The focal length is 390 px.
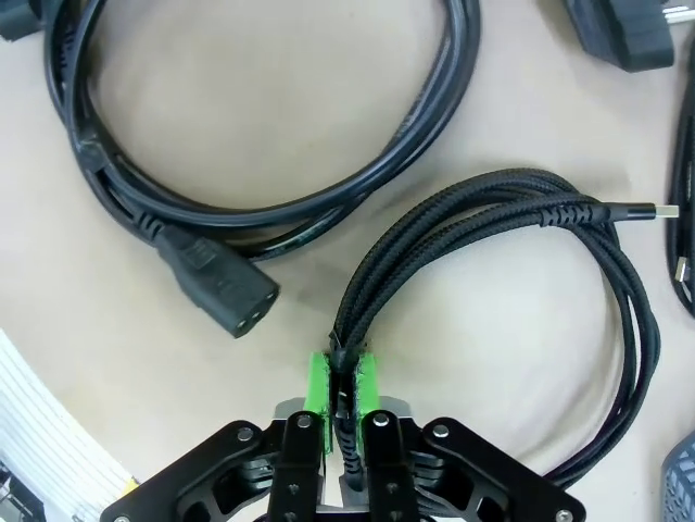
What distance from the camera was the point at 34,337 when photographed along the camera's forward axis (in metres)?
0.17

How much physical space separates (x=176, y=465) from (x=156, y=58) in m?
0.14

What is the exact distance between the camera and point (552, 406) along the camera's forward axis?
0.564 feet

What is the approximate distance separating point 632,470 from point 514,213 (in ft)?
0.74

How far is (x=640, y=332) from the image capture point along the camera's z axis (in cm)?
12.8

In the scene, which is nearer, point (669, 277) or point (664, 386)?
point (669, 277)

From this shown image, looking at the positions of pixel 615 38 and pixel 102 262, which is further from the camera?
pixel 102 262

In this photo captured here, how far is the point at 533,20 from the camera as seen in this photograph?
0.372ft

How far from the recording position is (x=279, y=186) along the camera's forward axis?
13.9 centimetres

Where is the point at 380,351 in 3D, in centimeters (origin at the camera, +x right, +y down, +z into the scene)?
(1.4, 3.5, 16.2)

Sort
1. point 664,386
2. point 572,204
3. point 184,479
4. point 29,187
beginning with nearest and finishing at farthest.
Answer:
point 184,479 < point 572,204 < point 29,187 < point 664,386

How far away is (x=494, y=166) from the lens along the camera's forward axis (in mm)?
134

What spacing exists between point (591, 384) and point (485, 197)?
0.12 m

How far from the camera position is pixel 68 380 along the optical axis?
179 mm

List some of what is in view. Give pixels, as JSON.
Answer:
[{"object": "braided cable", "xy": [478, 200]}]

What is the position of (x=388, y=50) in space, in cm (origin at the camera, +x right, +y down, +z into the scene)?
(1.4, -7.5, 12.1)

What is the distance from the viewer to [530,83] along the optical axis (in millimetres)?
122

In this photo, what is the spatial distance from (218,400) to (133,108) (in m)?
0.14
